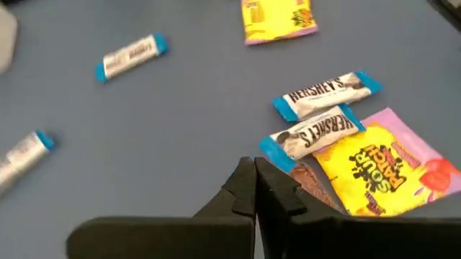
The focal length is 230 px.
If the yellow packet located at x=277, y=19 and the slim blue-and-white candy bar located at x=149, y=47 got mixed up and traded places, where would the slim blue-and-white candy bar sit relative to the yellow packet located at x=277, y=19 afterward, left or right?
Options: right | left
right
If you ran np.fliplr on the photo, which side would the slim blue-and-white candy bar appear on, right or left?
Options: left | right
right
